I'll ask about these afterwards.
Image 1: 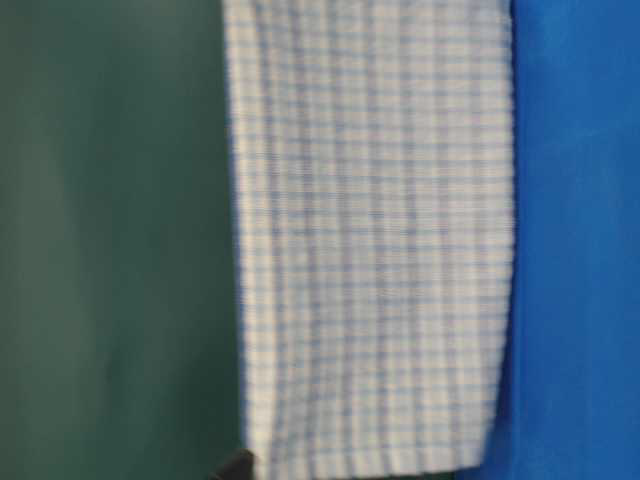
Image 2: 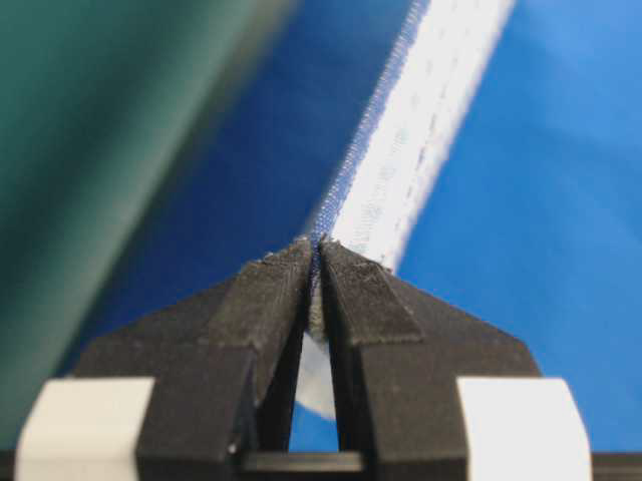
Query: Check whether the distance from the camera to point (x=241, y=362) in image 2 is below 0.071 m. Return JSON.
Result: {"answer": false}
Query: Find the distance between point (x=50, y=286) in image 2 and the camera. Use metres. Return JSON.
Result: {"answer_m": 0.386}
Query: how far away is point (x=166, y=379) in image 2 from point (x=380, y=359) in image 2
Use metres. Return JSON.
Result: {"answer_m": 0.030}
